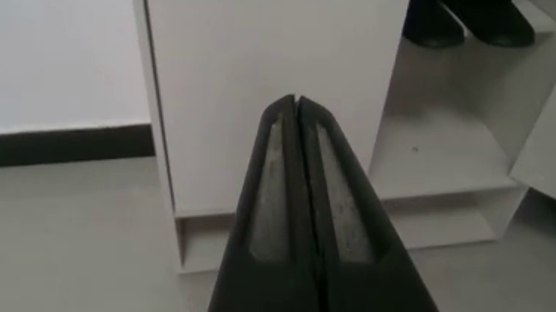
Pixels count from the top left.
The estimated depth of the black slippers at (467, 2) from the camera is 23.1 inches.
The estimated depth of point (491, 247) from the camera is 29.9 inches.
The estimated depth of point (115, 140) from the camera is 31.2 inches.
